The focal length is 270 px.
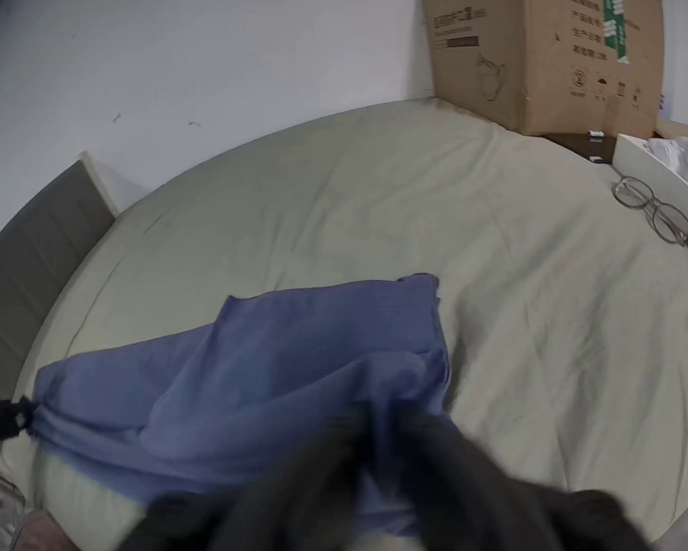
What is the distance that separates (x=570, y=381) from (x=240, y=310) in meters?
0.270

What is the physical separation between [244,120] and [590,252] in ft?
3.632

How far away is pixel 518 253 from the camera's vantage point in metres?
0.215

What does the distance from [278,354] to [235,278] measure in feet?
0.443

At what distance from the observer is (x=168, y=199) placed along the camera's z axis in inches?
28.24

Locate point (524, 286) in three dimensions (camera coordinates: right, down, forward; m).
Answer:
(0.146, 0.007, 0.188)

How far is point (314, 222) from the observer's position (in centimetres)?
33.2

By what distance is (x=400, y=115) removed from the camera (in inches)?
26.45

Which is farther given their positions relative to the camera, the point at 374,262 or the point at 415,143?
the point at 415,143

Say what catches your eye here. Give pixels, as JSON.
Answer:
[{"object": "glasses", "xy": [653, 213]}]

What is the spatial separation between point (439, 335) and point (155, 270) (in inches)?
17.09

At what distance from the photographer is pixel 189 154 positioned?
95.7 cm

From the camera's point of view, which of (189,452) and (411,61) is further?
(411,61)

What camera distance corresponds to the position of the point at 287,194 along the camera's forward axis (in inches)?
16.49

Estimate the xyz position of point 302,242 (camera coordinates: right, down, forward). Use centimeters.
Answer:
(-4.7, -3.7, 30.7)

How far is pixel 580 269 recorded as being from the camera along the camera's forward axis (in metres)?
0.182

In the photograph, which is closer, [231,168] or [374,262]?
[374,262]

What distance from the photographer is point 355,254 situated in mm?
268
